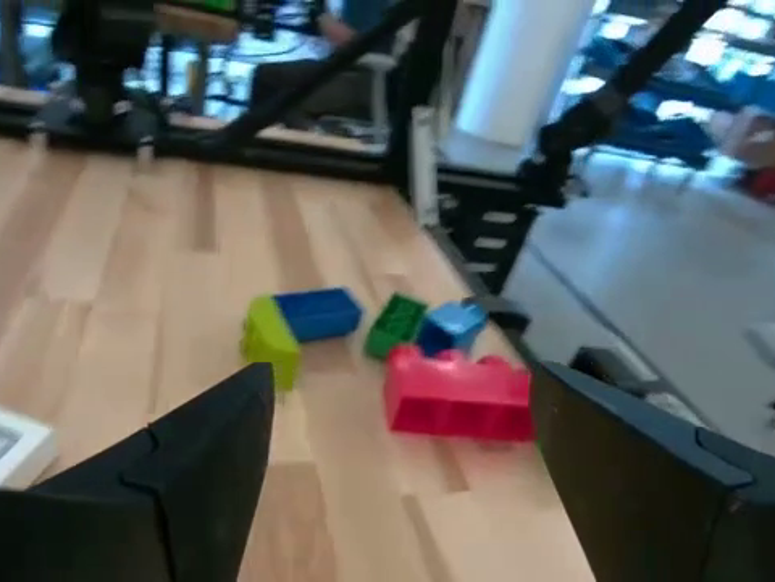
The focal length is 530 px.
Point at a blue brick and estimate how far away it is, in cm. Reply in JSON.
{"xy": [322, 312], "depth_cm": 37.8}
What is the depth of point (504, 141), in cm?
401.6
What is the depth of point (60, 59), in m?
0.532
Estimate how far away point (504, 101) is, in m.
3.864
